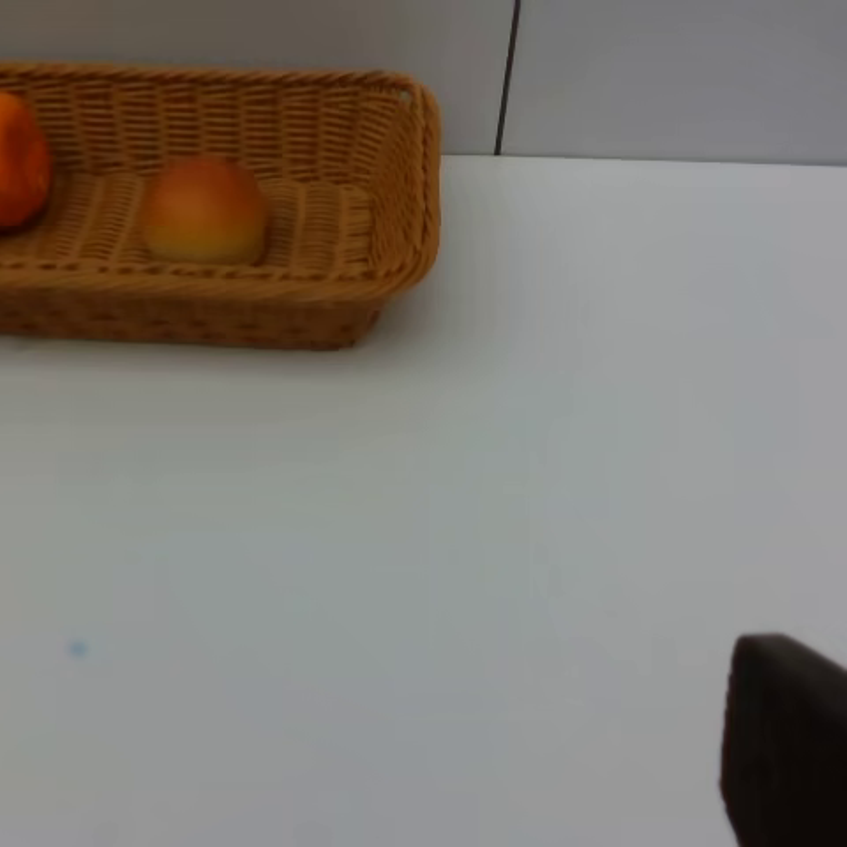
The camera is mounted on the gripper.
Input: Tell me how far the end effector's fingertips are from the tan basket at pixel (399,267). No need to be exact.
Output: 386mm
